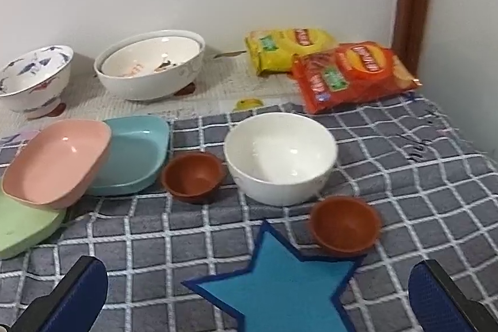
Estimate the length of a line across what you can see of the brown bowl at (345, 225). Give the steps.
Real span ~ 7.3 cm
Edge pixels: (309, 226), (381, 226)
Span in pixels = 381 - 309 = 72 px
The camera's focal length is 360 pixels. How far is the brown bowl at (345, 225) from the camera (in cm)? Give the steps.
Depth = focal length * real span / span in pixels = 360 * 7.3 / 72 = 36.5 cm
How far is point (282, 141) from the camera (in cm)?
42.9
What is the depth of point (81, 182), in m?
0.342
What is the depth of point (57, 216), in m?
0.349
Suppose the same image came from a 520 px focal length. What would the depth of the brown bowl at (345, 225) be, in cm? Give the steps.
Depth = focal length * real span / span in pixels = 520 * 7.3 / 72 = 52.7 cm
